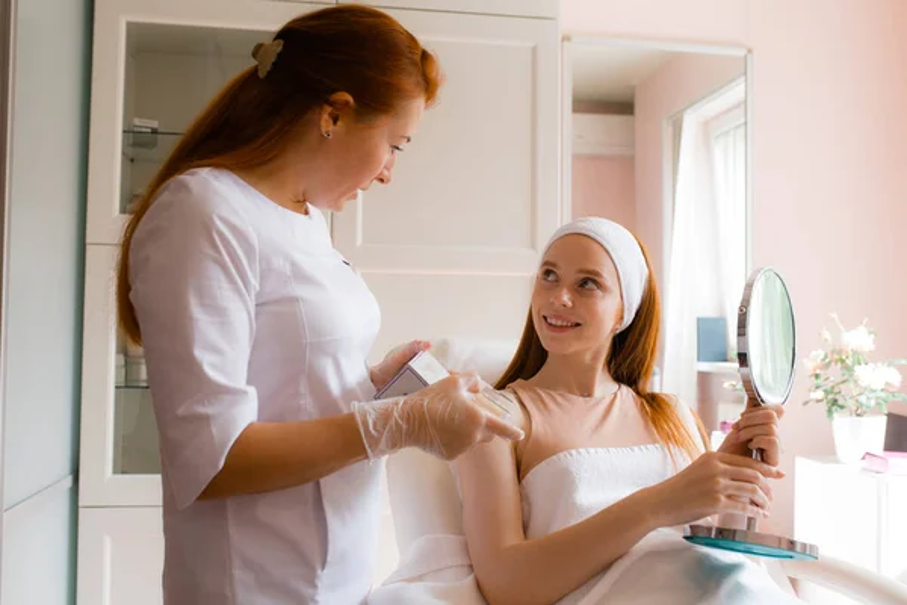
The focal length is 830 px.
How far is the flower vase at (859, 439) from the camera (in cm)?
254.7
